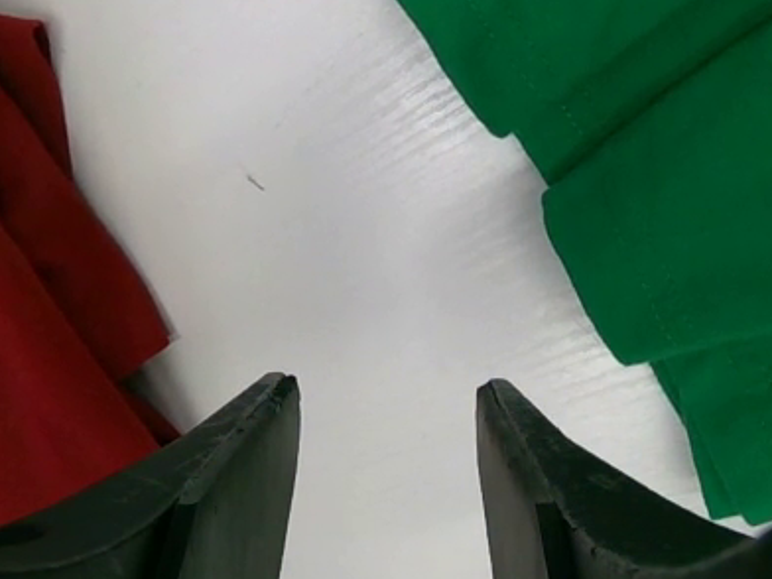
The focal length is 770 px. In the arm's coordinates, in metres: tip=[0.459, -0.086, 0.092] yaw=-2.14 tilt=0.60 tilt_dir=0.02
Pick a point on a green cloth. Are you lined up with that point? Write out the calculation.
Green cloth: at (749, 30)
Where the gripper would land, going straight down: (485, 260)
Error right in the image ≈ 0.058 m
Error up in the image ≈ 0.061 m
Image right, in the arm's axes = (cos(yaw), sin(yaw)) = (cos(-2.14), sin(-2.14)) = (-0.539, -0.842)
Image up, in the arm's axes = (-sin(yaw), cos(yaw)) = (0.842, -0.539)
Move = error right · image right + error up · image up = 0.058 · (-0.539, -0.842) + 0.061 · (0.842, -0.539) = (0.020, -0.082) m
Target = tip + move = (0.459, -0.086) + (0.020, -0.082) = (0.479, -0.168) m
Length of the move = √(0.020² + (-0.082)²) = 0.084 m
Lined up (within 0.02 m)? 0.084 ≥ 0.02, so no
